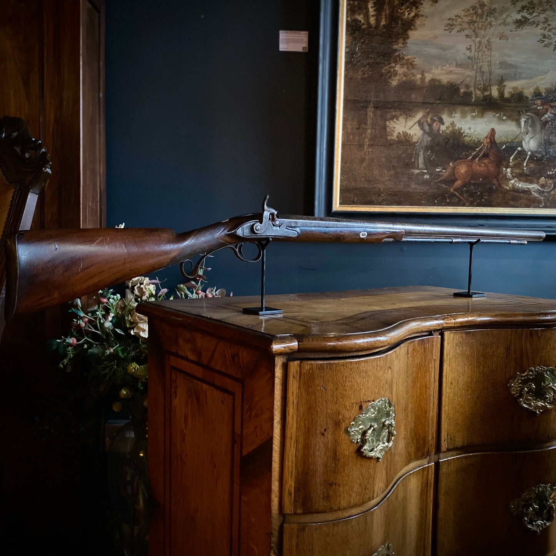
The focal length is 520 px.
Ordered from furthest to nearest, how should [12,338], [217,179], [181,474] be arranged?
1. [217,179]
2. [12,338]
3. [181,474]

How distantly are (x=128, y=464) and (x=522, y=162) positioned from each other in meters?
2.22

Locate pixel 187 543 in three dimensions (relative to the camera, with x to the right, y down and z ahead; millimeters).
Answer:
(-230, 675, 1334)

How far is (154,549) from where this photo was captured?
146 centimetres

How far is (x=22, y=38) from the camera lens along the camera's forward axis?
1.97 m

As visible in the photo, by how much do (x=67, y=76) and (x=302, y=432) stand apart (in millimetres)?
1652

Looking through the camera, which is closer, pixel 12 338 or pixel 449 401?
pixel 449 401

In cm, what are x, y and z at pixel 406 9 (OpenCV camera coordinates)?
(60, -125, 244)

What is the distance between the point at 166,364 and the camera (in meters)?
1.39

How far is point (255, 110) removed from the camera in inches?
96.8

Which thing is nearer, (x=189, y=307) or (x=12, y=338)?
(x=189, y=307)

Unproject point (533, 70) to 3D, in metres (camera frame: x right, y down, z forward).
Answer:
(1.22, -0.99, 2.51)

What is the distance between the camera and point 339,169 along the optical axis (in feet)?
8.07

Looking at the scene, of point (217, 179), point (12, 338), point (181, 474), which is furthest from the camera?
point (217, 179)

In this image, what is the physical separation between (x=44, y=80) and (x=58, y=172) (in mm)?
351

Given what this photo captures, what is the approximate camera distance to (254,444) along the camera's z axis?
110 centimetres

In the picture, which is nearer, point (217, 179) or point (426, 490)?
point (426, 490)

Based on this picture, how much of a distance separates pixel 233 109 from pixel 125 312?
111 cm

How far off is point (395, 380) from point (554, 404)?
23.3 inches

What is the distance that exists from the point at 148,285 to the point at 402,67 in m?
1.55

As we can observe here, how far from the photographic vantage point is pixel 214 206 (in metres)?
2.47

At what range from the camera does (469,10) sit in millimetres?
2453

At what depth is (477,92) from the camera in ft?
8.16
